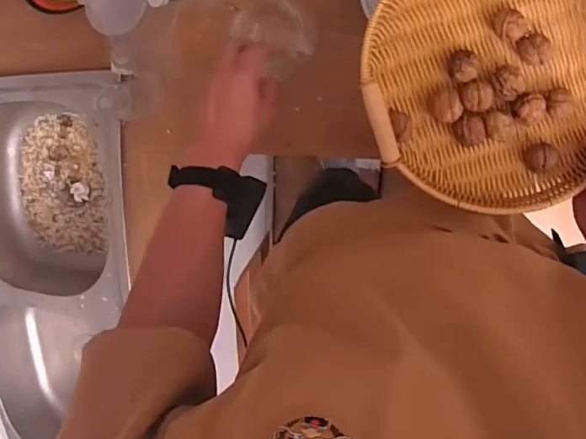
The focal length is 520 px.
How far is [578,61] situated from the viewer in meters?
0.442

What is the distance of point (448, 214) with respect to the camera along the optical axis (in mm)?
517

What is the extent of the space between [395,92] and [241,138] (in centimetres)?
16.5

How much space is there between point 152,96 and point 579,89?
0.554 metres

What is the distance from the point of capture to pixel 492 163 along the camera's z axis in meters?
0.494

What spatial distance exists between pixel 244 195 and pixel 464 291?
0.907 feet

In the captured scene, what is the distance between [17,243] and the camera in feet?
3.023

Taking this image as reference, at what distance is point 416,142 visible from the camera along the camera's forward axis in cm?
50.6

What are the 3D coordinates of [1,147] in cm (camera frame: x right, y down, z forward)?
(-55.9, -12.3, 86.6)

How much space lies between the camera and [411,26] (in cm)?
47.7

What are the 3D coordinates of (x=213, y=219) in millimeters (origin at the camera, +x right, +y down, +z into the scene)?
(-79, 0, 508)

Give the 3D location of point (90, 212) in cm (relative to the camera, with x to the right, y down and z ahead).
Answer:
(-38.6, -0.8, 93.4)

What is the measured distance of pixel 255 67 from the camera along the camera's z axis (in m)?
0.557

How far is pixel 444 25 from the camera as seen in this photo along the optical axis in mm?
469

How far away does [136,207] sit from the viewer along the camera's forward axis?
742mm
